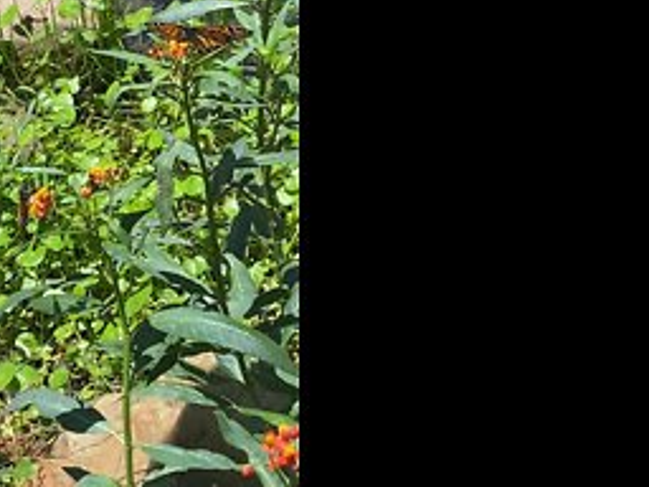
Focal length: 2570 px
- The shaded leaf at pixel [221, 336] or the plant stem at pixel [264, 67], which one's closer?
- The shaded leaf is nearer.
